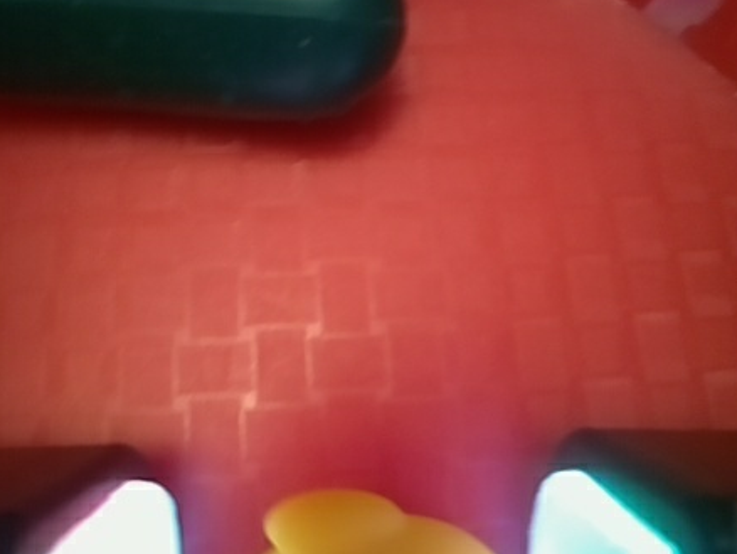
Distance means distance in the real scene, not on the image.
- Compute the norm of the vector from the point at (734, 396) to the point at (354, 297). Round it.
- 5 centimeters.
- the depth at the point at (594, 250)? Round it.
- 8 centimeters.
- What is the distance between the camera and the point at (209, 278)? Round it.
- 7 centimeters.
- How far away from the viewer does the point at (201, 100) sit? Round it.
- 7 centimeters.
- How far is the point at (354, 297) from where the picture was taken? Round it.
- 7 centimeters.
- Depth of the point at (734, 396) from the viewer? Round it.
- 8 centimeters.
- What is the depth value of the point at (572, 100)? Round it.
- 8 centimeters.
